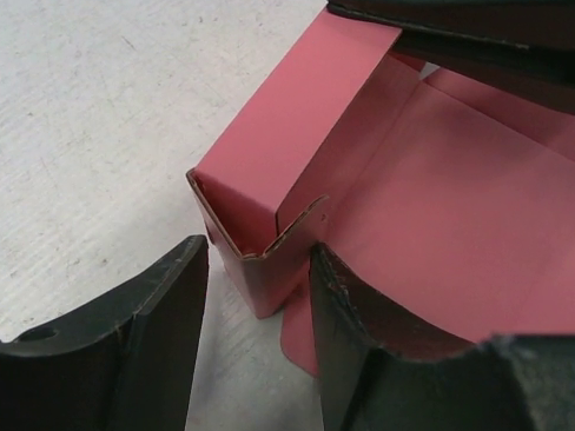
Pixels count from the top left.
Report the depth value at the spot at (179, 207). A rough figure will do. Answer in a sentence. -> It's about 7 inches away.
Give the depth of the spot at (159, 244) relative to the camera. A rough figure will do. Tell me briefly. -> About 7 inches from the camera.
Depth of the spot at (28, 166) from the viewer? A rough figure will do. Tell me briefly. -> Close to 7 inches.
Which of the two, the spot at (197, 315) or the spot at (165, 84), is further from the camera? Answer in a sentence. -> The spot at (165, 84) is the more distant one.
